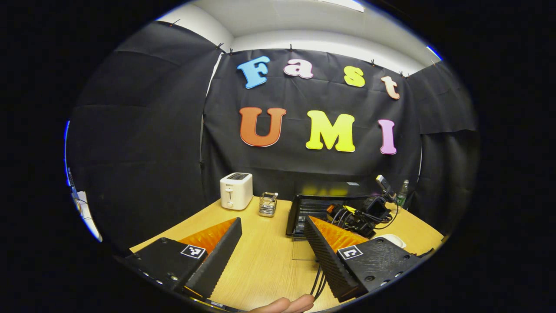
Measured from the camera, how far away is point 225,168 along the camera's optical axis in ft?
2.924

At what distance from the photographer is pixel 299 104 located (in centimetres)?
83.6

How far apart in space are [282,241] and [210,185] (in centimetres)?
73.6

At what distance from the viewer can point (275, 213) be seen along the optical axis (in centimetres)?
56.6

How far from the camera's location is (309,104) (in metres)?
0.830

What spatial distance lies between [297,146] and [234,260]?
2.388 ft

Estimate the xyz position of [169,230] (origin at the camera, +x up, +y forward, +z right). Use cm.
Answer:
(-26.5, 29.7, -35.2)

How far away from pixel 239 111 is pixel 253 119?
0.125 meters

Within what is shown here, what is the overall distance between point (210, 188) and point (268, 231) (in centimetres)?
66.6

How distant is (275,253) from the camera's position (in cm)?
31.1

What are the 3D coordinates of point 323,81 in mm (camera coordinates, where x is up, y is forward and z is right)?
(638, 811, 345)

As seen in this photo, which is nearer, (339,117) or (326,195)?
(326,195)

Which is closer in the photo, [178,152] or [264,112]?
[178,152]

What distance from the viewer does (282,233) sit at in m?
0.416

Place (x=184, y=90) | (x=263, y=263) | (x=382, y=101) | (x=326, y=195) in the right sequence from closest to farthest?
(x=263, y=263)
(x=326, y=195)
(x=184, y=90)
(x=382, y=101)

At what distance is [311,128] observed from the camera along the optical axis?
820 mm

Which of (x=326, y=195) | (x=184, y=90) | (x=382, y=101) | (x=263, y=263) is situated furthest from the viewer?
(x=382, y=101)

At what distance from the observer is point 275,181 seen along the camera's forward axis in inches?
33.12

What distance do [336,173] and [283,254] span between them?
63.7 centimetres

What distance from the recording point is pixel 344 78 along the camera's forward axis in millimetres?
784

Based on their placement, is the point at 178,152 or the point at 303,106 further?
the point at 303,106

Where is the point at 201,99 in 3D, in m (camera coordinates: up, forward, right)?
(0.482, 0.785, -0.519)

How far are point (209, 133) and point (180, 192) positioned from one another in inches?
19.60
